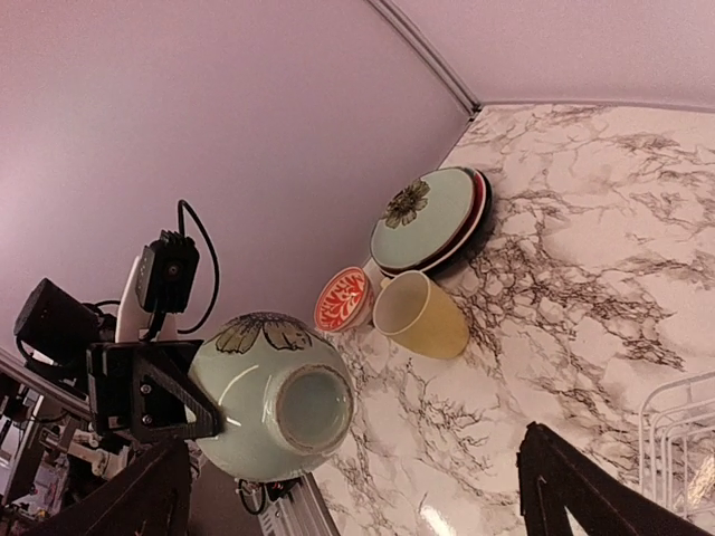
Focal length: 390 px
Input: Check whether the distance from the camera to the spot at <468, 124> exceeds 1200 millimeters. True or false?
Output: False
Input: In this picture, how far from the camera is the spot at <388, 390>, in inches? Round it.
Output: 20 inches
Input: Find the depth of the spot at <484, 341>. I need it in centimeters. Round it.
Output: 43 centimeters
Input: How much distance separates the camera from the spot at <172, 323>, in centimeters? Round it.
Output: 26 centimeters
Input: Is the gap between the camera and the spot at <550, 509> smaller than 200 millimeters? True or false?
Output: True
